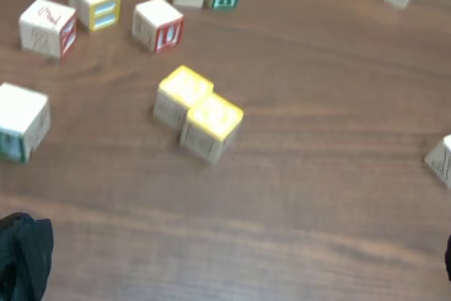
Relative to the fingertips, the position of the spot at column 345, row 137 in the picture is higher.
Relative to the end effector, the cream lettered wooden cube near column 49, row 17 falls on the left.
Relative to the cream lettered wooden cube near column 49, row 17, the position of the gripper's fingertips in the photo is lower.
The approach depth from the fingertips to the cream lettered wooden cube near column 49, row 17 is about 8.6 in.
